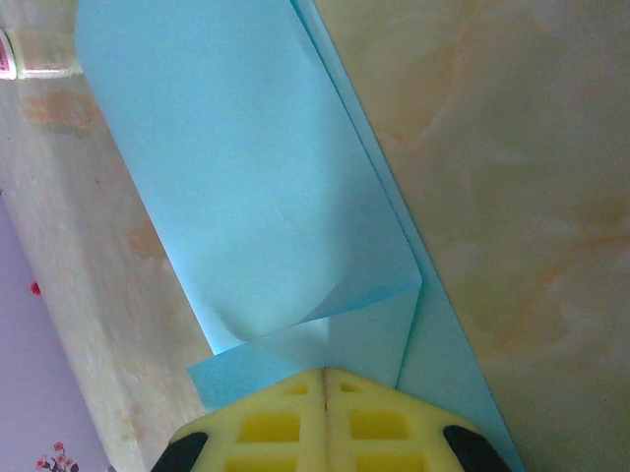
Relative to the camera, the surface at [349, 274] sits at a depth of 3 in.
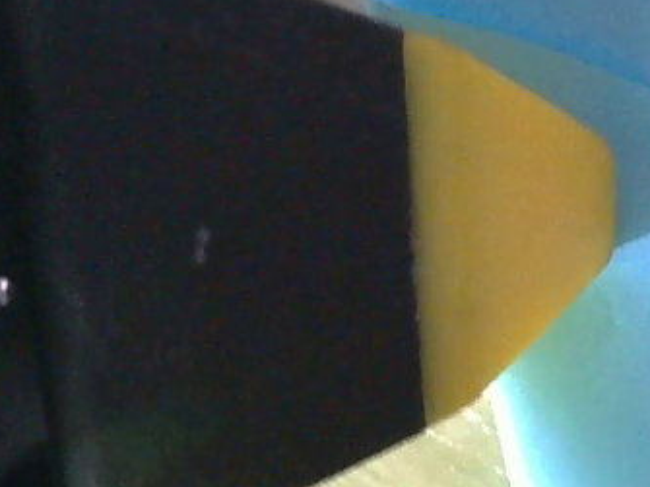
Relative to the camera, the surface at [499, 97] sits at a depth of 3 in.
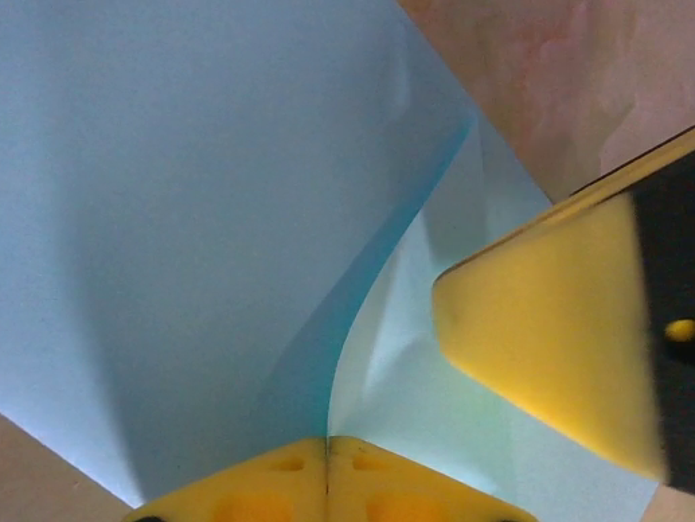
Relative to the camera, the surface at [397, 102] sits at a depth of 4 in.
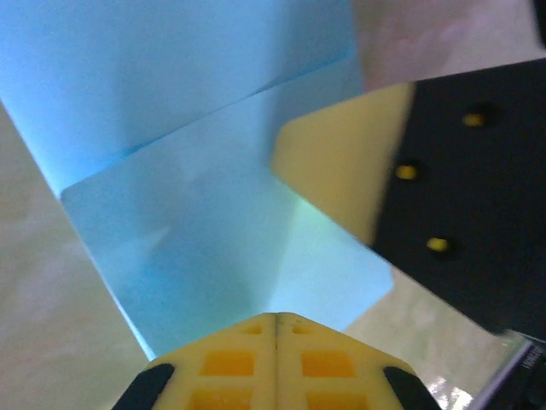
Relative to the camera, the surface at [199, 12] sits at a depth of 3 in.
